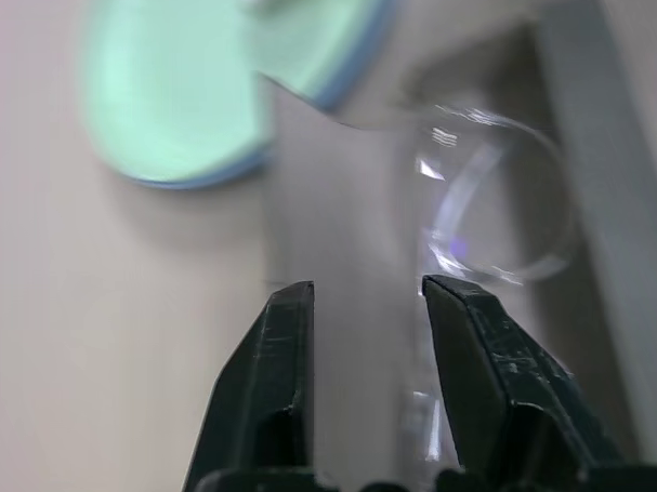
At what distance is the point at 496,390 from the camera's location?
64mm

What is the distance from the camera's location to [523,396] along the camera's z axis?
63 millimetres

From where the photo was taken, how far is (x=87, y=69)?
25.7 centimetres

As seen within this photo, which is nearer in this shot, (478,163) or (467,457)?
(467,457)

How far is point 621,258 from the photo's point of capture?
97 millimetres

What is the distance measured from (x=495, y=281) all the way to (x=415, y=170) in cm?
4.6

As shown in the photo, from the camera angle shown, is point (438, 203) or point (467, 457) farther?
point (438, 203)

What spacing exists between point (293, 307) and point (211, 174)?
128mm

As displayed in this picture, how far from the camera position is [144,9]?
0.251 meters

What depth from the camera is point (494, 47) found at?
0.132 m

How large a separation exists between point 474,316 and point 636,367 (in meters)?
0.043

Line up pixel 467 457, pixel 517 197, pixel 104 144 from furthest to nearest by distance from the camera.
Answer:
pixel 104 144 → pixel 517 197 → pixel 467 457

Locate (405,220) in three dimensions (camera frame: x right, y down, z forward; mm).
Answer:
(26, -9, 147)

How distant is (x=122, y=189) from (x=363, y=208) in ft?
0.466

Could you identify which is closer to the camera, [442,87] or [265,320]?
[265,320]

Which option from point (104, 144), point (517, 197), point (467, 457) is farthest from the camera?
point (104, 144)

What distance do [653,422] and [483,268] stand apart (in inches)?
2.28

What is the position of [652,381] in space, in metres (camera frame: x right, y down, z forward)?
(0.068, 0.029, 0.089)

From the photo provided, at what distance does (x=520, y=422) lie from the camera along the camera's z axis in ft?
0.206

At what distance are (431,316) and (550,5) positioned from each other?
0.309ft

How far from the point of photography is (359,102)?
0.162 m

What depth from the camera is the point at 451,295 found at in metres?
0.087

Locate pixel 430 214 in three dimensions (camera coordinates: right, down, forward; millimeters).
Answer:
(34, -11, 144)
